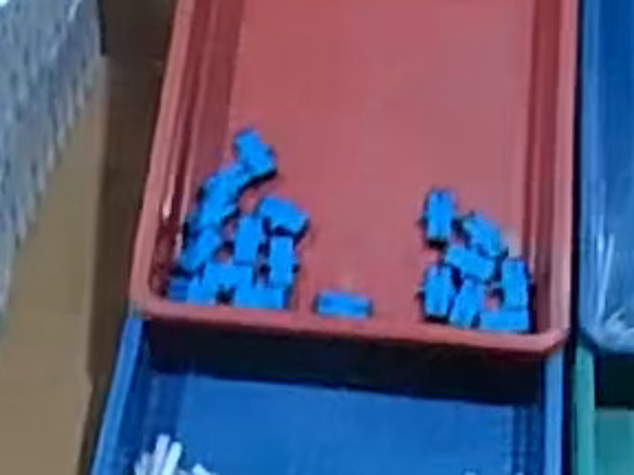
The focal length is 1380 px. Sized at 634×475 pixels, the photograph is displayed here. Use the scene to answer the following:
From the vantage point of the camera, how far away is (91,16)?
942 millimetres

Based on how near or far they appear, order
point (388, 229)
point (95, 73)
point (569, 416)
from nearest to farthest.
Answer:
point (569, 416)
point (388, 229)
point (95, 73)

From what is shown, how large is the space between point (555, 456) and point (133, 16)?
42.9 cm

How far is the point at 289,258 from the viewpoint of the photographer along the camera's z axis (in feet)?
2.57

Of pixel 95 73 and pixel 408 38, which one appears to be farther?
pixel 95 73

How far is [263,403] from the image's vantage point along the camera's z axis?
2.541 ft

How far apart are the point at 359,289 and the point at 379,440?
10.0cm

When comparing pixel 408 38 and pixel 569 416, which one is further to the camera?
pixel 408 38

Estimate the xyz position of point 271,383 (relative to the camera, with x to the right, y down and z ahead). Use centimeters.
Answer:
(-2.6, 8.3, 78.2)

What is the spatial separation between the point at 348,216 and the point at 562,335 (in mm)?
162

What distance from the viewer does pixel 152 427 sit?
2.481 feet

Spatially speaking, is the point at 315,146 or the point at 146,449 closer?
the point at 146,449

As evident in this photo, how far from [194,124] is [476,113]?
17.2cm

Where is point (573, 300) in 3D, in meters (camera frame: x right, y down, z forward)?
(0.139, 0.034, 0.750)

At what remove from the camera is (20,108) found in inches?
32.18

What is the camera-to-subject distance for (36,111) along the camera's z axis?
0.85m

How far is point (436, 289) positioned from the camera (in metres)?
0.77

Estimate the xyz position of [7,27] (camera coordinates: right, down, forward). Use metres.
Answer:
(-0.175, -0.119, 0.777)

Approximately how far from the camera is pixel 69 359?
0.83 metres

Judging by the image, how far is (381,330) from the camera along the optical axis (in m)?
0.78

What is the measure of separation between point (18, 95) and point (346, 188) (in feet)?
0.67

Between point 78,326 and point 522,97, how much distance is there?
305mm

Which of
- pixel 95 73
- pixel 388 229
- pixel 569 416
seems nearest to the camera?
pixel 569 416
